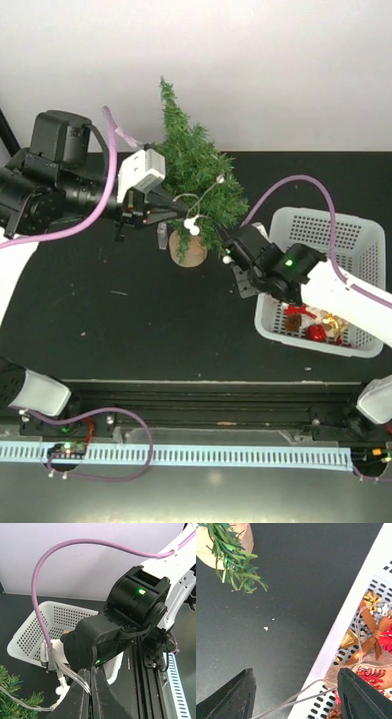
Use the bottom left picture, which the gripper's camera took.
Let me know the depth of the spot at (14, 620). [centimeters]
69.7 cm.
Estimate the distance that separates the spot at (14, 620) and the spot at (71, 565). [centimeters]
36.5 cm.
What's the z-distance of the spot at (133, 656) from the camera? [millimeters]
623 mm.
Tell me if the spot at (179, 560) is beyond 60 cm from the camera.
No.
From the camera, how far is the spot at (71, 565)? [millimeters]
755 mm.
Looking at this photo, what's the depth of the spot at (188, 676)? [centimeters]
57.1 cm.
